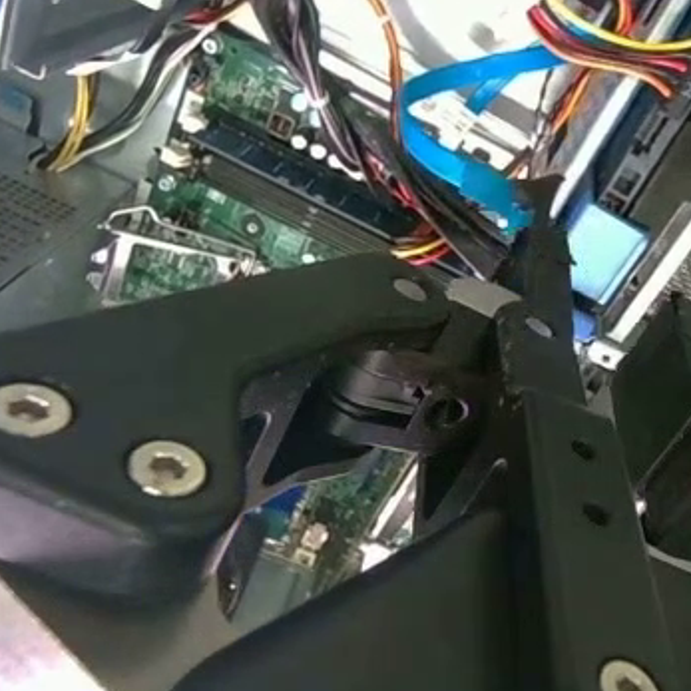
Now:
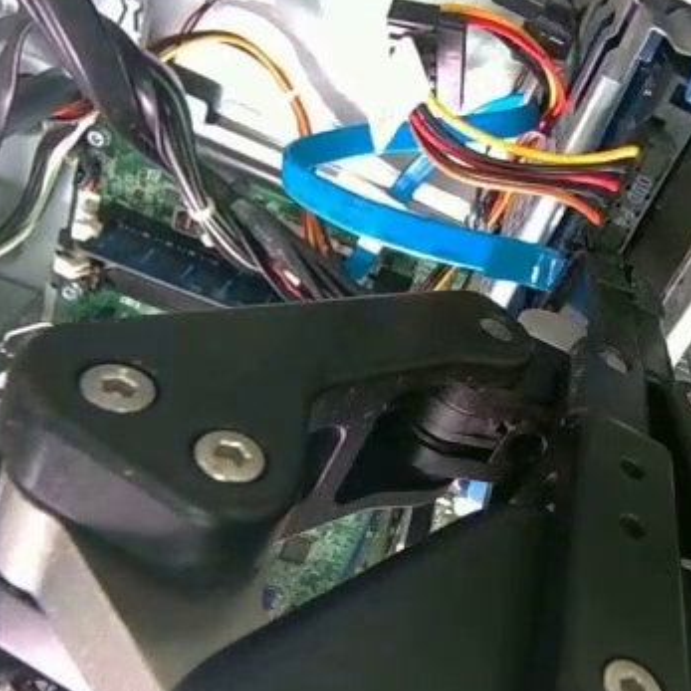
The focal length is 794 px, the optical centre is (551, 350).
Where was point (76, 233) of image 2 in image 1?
[187, 126]
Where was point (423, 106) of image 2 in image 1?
[543, 1]
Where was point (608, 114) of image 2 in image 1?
[680, 16]
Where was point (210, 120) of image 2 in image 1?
hidden
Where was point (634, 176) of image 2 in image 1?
out of view
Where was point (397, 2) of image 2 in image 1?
out of view
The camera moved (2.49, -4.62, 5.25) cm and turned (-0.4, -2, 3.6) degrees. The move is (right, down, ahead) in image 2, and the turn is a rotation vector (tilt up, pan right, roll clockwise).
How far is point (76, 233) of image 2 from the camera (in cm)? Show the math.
Match in image 1: (187, 126)
Lens distortion: small
Corrected for the turn = (187, 126) rotated by (0.4, 2, -3.6) degrees = (206, 146)
Shift in x = 206 − 76 = 130 px
Pixels from centre = 206 − 551 = -345 px
Depth = (focal length × move right − pixels from centre × move ahead) ÷ shift = (794 × 2.49 − (-345) × 5.25) ÷ 130 = (1977.06 − (-1811.25)) ÷ 130 = 3788.31 ÷ 130 = 29.1 cm
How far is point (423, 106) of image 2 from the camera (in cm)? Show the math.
Match in image 1: (543, 1)
Lens distortion: small
Corrected for the turn = (543, 1) rotated by (0.4, 2, -3.6) degrees = (549, -5)
Shift in x = 549 − 423 = 126 px
Pixels from centre = 549 − 551 = -2 px
Depth = (focal length × move right − pixels from centre × move ahead) ÷ shift = (794 × 2.49 − (-2) × 5.25) ÷ 126 = (1977.06 − (-10.5)) ÷ 126 = 1987.56 ÷ 126 = 15.8 cm
